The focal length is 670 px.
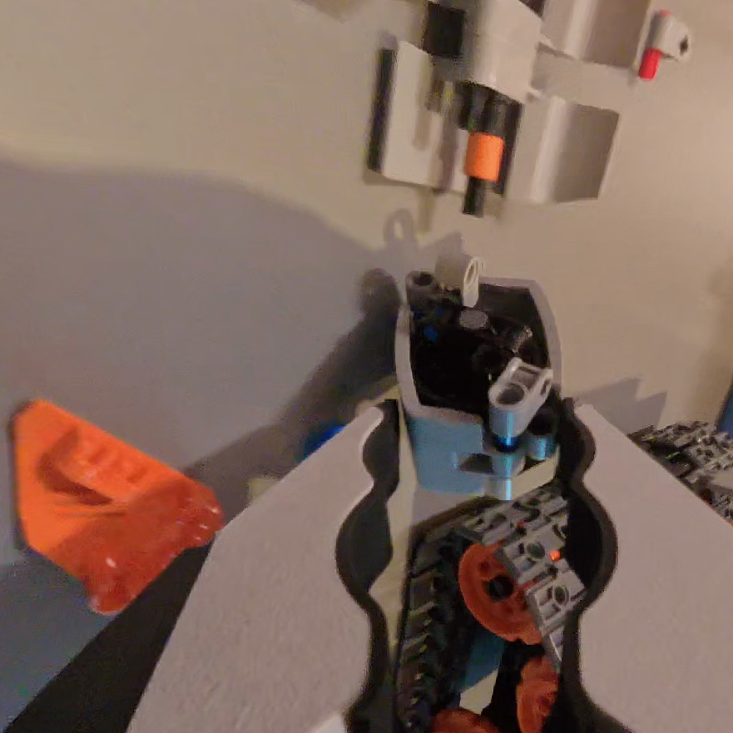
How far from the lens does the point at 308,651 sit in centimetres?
7.4

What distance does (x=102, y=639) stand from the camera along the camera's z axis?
8.0cm

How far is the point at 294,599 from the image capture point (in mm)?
82

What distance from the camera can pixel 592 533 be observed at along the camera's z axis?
9.4 cm

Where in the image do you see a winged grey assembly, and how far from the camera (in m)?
(494, 62), 0.134 m

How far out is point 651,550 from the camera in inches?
3.29

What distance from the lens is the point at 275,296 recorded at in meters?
0.139

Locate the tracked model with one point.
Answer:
(485,641)

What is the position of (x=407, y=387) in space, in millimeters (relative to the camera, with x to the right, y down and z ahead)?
(9, 6, 130)

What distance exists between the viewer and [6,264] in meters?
0.110

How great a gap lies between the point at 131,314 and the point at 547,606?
0.117 metres

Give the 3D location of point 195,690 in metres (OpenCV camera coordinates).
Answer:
(-0.018, 0.035, 0.071)

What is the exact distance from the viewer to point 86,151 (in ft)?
0.369

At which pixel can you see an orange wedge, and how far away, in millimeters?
(96, 502), 124 millimeters
